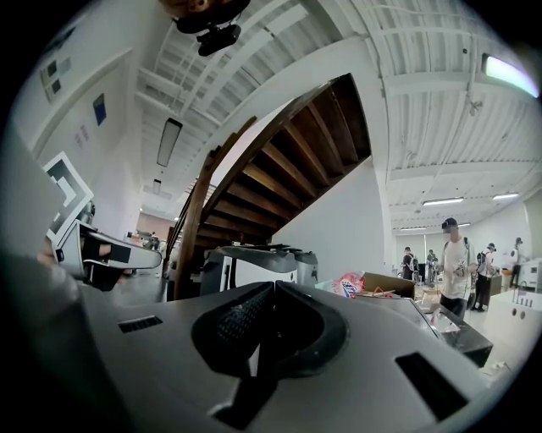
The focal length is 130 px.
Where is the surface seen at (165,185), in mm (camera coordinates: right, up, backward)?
(-3632, 981, -3445)

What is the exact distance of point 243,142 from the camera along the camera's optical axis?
140.0 cm

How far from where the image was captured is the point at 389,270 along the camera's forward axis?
4.649ft

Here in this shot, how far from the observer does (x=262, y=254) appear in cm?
82.7

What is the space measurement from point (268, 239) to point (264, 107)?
7.170 feet

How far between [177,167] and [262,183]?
2.677m

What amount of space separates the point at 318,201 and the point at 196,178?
9.082 ft

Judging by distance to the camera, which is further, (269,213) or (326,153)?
(269,213)

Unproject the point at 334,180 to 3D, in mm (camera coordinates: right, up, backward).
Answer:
(963, 565, -1947)

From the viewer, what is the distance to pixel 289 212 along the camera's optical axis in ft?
7.477

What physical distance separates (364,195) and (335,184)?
1.592 feet

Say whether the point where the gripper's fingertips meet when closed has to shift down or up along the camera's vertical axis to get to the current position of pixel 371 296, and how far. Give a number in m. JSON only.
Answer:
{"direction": "down", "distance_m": 0.474}

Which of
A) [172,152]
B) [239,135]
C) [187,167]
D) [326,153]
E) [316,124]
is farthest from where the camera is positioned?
[187,167]

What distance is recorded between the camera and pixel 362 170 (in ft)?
5.756

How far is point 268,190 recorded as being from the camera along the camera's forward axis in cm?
169.5

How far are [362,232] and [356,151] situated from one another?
126.5 cm

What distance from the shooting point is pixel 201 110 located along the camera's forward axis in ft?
3.637

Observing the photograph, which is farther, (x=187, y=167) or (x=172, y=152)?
(x=187, y=167)

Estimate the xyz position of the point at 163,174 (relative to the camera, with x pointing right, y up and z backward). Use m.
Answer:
(-3.156, 1.144, -2.851)

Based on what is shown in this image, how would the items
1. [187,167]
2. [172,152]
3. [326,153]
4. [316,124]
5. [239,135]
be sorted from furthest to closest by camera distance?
[187,167] > [172,152] > [326,153] > [239,135] > [316,124]

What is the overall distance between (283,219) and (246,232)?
68.8 cm

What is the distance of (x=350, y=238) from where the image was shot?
5.420 ft

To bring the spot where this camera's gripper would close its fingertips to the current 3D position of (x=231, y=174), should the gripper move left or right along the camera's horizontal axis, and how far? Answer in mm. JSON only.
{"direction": "left", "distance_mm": 455}

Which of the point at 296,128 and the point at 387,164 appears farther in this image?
the point at 387,164

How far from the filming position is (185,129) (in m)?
1.649

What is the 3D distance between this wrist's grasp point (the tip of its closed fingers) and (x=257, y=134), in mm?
1424

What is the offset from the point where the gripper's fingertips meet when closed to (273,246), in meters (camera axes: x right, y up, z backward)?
(-0.001, -0.188, -0.857)
